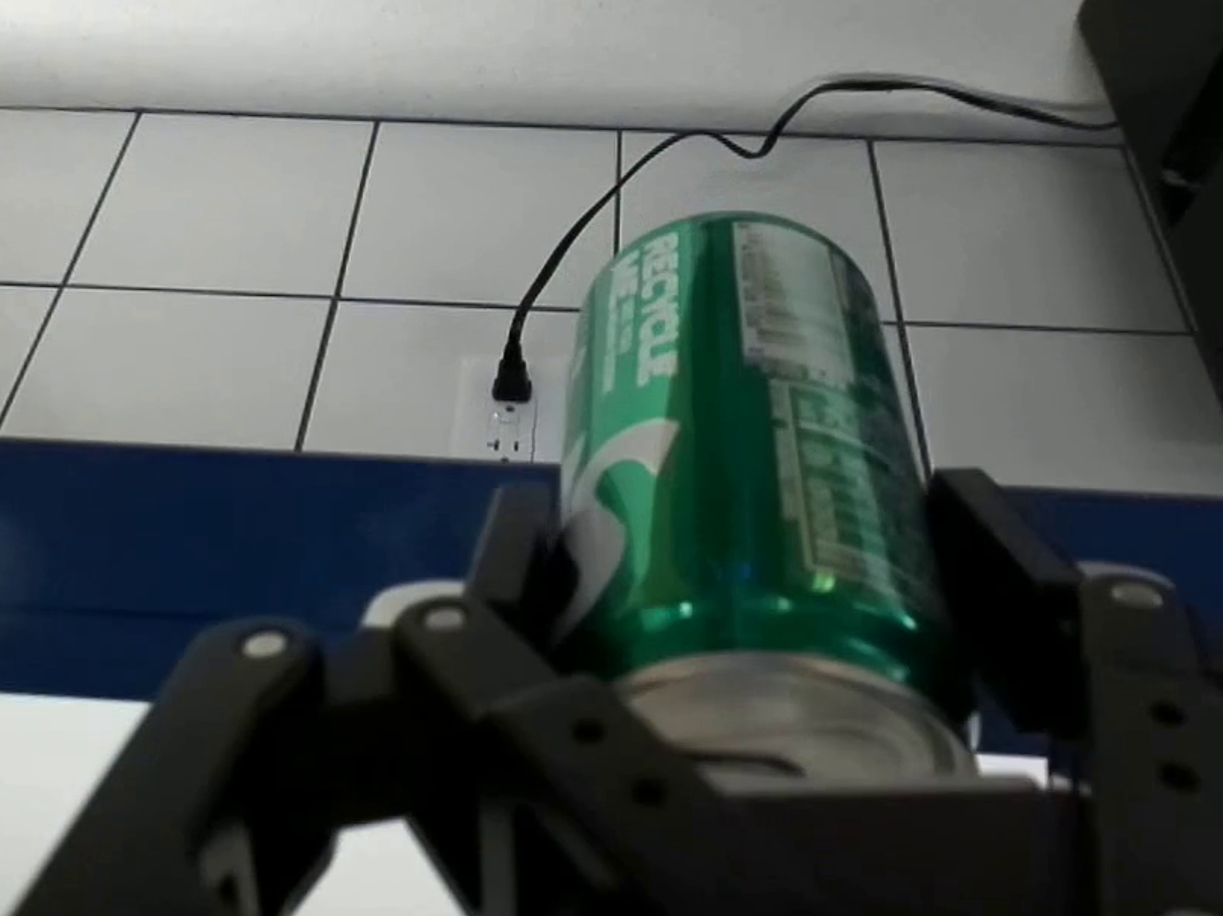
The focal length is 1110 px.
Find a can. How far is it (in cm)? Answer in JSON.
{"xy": [755, 614], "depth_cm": 13.2}
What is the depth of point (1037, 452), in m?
0.699
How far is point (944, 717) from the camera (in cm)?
13.2
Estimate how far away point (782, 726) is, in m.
0.127
